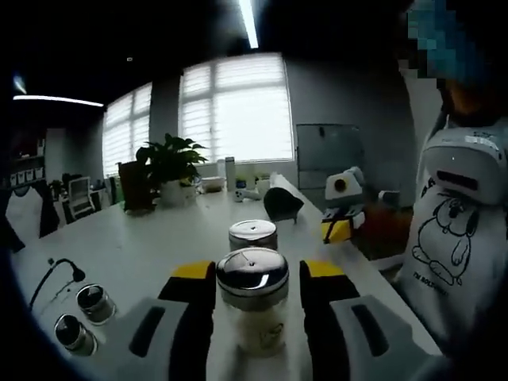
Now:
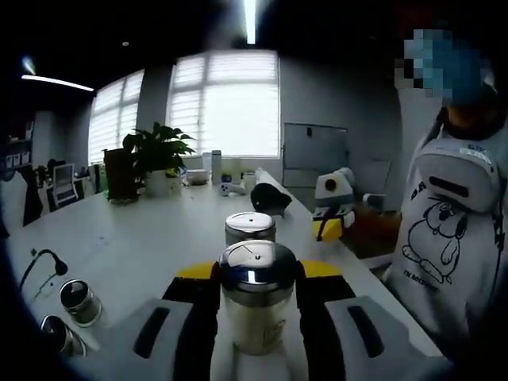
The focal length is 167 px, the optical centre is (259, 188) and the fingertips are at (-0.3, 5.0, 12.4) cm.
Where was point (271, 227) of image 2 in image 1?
[272, 234]
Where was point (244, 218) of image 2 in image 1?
[247, 226]
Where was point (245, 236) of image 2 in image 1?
[247, 244]
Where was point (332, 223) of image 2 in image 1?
[340, 225]
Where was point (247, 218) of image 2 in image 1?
[249, 226]
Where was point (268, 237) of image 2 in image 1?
[269, 244]
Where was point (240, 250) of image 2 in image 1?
[236, 257]
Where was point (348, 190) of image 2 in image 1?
[358, 190]
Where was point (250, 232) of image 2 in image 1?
[251, 240]
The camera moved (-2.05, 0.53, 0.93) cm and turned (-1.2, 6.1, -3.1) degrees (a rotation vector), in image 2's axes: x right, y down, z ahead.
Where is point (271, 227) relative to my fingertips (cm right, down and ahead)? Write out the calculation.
Same point in image 1: (272, 234)
Lens distortion: small
With the camera's turn undone = (272, 234) rotated by (1.2, -6.1, 3.1) degrees = (252, 230)
Shift in x = 252 - 271 = -19 px
Pixels from centre = 252 - 259 = -7 px
Depth = (focal length * move right - pixels from centre * move ahead) / shift = (167 * (-2.05) - (-7) * 0.93) / (-19) = (-342.35 - (-6.51)) / (-19) = -335.84 / (-19) = 17.7 cm
Right of the camera ≈ 1.4 cm
Down from the camera ≈ 4.2 cm
Offset = (right, down, depth) - fingertips = (1.4, 4.2, 17.7) - (-0.3, 5.0, 12.4) = (1.7, -0.8, 5.3) cm
Between the fingers? no
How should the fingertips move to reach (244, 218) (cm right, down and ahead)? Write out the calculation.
Same point in image 1: (247, 226)
Lens distortion: small
With the camera's turn undone = (247, 226) rotated by (1.2, -6.1, 3.1) degrees = (227, 222)
Shift in x = 227 - 244 = -17 px
Pixels from centre = 227 - 259 = -32 px
Depth = (focal length * move right - pixels from centre * move ahead) / shift = (167 * (-2.05) - (-32) * 0.93) / (-17) = (-342.35 - (-29.76)) / (-17) = -312.59 / (-17) = 18.4 cm
Right of the camera = (x - centre x) * depth / focal length = (244 - 259) * 18.4 / 167 = -1.7 cm
Down from the camera = (y - centre y) * depth / focal length = (218 - 188) * 18.4 / 167 = 3.3 cm
Offset = (right, down, depth) - fingertips = (-1.7, 3.3, 18.4) - (-0.3, 5.0, 12.4) = (-1.4, -1.7, 6.0) cm
Between the fingers? no
